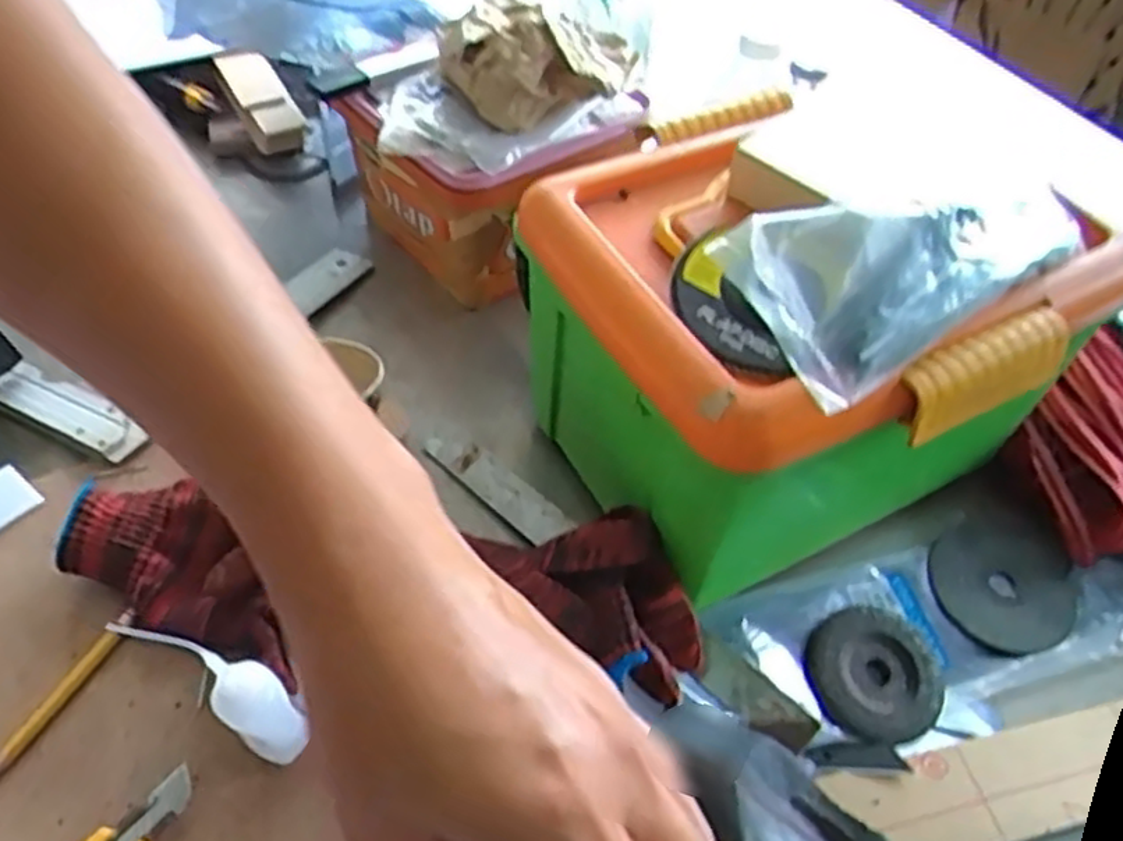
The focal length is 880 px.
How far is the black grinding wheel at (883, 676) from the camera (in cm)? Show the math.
Opposite edges: (805, 675), (941, 675)
Actual size ≈ 7.7 cm
Apparent size = 941 - 805 = 136 px
Distance = focal length * actual size / apparent size = 880 * 7.7 / 136 = 49.8 cm
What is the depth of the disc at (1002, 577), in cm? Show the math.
Opposite edges: (930, 586), (1077, 586)
Actual size ≈ 9.1 cm
Apparent size = 1077 - 930 = 147 px
Distance = focal length * actual size / apparent size = 880 * 9.1 / 147 = 54.5 cm
